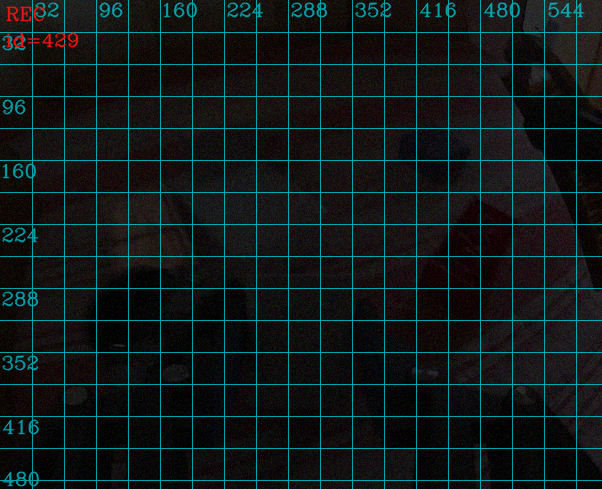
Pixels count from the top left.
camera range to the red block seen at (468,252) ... 14.9 centimeters
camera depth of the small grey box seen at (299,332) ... 11.1 centimeters
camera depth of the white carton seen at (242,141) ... 20.2 centimeters
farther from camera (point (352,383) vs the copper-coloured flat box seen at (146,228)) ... the copper-coloured flat box seen at (146,228)
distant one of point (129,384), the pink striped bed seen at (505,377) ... the pink striped bed seen at (505,377)
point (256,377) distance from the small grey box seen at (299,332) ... 2.2 centimeters
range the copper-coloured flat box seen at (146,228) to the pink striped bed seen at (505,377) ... 19.3 centimeters
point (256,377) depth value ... 11.1 centimeters
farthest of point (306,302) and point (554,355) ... point (554,355)
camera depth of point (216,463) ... 10.9 centimeters
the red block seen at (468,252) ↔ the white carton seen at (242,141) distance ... 14.4 centimeters
